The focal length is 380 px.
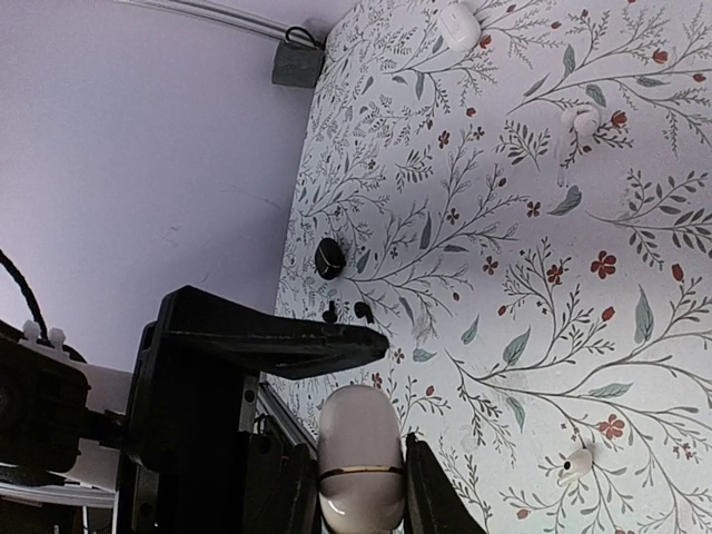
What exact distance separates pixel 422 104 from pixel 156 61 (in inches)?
21.48

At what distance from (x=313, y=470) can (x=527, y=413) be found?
0.198 meters

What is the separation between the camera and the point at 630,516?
0.143 meters

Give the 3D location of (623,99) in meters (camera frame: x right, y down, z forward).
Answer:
(0.169, -0.105, 0.185)

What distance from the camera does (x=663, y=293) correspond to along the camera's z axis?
159 millimetres

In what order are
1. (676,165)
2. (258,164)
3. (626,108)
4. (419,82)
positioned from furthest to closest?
(258,164)
(419,82)
(626,108)
(676,165)

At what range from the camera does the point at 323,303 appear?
0.512 m

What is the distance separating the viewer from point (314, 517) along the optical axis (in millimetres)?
61

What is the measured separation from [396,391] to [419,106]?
0.958ft

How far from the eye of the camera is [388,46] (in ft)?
1.486

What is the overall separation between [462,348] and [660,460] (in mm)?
172

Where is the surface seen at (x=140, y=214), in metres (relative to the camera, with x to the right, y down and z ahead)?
(-0.396, -0.092, 0.613)

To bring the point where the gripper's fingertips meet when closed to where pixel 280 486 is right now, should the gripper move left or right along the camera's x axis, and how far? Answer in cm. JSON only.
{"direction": "left", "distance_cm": 1.7}

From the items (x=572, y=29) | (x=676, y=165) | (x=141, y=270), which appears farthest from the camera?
(x=141, y=270)

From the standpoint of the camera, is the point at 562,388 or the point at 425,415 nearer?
the point at 562,388

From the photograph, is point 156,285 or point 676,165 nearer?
point 676,165

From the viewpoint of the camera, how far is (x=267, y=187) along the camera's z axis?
0.729 m

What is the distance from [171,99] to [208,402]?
66.7cm

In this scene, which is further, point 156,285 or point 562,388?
point 156,285

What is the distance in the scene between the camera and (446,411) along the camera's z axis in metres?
0.290

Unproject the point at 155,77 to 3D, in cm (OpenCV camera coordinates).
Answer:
(-38.4, -35.5, 59.0)

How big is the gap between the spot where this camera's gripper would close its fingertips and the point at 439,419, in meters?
0.225

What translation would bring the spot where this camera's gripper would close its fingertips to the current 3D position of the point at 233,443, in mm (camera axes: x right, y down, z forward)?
(-54, 23, 49)

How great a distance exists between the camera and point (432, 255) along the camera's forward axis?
0.334m

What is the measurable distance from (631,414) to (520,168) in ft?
0.606

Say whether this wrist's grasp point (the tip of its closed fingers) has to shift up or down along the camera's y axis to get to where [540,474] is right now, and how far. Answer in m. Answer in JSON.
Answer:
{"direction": "down", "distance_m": 0.085}

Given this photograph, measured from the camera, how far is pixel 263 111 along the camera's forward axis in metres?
0.705
